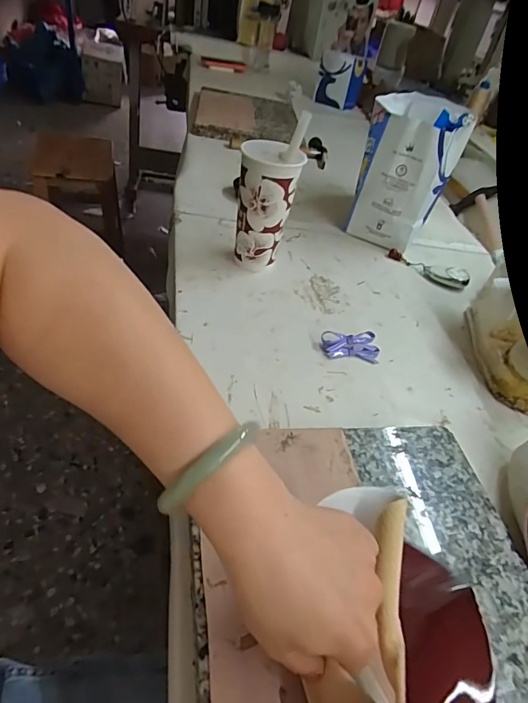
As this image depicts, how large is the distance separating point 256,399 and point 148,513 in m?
0.741

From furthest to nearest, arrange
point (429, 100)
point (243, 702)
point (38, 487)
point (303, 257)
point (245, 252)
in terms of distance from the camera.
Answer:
point (38, 487) → point (429, 100) → point (303, 257) → point (245, 252) → point (243, 702)

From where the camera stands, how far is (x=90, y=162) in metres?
1.422

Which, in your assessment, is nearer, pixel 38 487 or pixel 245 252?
pixel 245 252

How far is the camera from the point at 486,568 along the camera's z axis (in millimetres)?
369

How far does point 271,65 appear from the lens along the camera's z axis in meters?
1.825

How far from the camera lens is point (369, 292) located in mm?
697

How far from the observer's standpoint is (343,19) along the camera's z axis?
73.33 inches

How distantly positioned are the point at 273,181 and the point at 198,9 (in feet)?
6.088

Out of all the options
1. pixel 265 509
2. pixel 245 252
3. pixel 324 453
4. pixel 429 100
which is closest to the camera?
pixel 265 509

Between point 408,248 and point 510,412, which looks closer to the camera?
point 510,412

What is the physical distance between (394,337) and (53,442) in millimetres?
973

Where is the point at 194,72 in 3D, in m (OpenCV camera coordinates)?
(-0.263, -1.058, 1.691)

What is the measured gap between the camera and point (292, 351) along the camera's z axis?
0.563 meters

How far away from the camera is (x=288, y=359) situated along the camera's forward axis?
552mm

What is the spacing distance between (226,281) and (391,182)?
331 millimetres

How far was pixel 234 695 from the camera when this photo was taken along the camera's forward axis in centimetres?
27.6

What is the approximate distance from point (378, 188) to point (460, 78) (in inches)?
60.22

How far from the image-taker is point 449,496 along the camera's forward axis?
414 mm

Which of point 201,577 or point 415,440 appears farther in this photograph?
point 415,440

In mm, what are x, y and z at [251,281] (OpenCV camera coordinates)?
(-19, -104, 658)

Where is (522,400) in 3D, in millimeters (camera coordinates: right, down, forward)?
(316, 60, 547)

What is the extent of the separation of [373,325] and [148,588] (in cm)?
76.3
